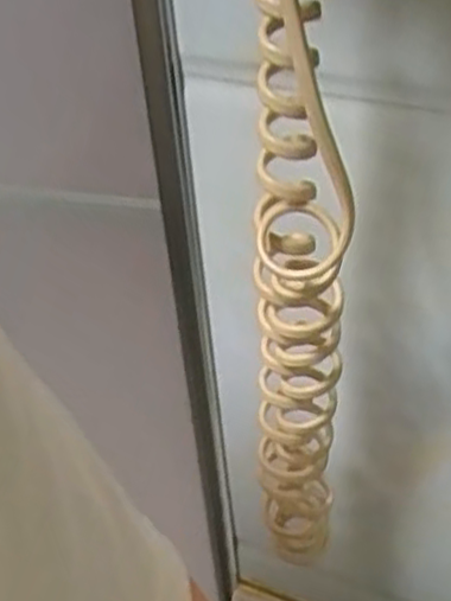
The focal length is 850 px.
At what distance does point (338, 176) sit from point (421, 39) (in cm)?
6.1

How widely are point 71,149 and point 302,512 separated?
29.3 centimetres

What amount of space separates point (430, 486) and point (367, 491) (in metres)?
0.038

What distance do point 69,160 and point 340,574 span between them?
0.319m

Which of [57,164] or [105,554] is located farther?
[57,164]

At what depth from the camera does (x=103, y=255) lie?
615 mm

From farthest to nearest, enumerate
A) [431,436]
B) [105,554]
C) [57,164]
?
[57,164], [431,436], [105,554]

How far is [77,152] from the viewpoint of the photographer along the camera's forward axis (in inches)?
22.69

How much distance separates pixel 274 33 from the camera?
275 millimetres

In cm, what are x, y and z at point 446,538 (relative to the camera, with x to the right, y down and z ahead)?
(11.8, 12.6, 43.2)

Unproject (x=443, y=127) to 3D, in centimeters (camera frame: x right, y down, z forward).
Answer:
(7.7, -5.9, 31.5)

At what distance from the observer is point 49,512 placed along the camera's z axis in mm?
235

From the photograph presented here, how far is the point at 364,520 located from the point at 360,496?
0.066 ft

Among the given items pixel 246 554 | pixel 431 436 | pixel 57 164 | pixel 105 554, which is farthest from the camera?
pixel 57 164

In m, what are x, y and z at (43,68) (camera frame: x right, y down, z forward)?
(-0.111, -0.137, 0.558)

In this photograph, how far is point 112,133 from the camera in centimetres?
55.6

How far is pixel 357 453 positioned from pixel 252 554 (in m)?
0.141

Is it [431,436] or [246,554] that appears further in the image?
[246,554]

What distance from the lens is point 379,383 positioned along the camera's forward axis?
0.398 metres

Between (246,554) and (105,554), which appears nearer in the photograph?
(105,554)

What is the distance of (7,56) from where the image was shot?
1.849ft

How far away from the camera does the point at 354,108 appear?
33.0 centimetres

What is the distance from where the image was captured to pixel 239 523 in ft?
1.714
